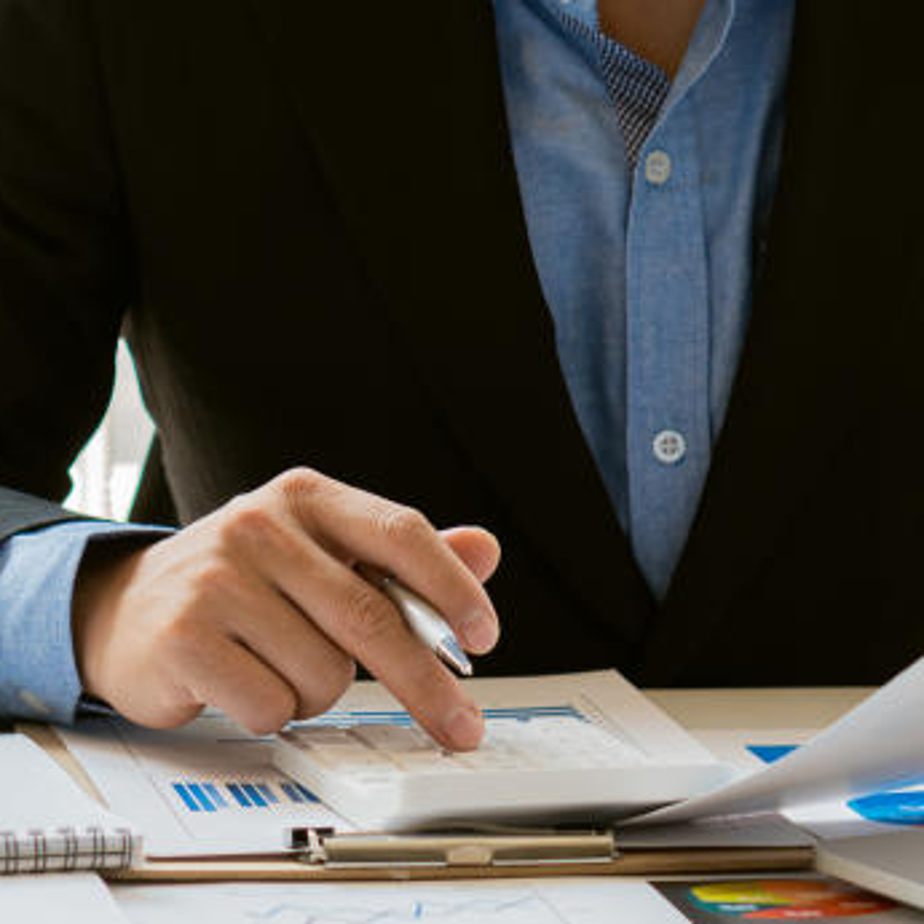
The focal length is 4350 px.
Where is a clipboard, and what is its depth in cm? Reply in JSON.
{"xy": [435, 853], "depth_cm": 137.0}
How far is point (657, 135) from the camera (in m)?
1.86
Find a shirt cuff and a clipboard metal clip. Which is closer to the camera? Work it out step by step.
Shirt cuff: pixel (14, 628), depth ≈ 154.6 cm
Clipboard metal clip: pixel (451, 850), depth ≈ 137.0 cm
Compare the depths: 137.0 < 154.6
Closer: clipboard metal clip
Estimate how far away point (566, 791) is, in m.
1.41
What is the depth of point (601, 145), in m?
1.88
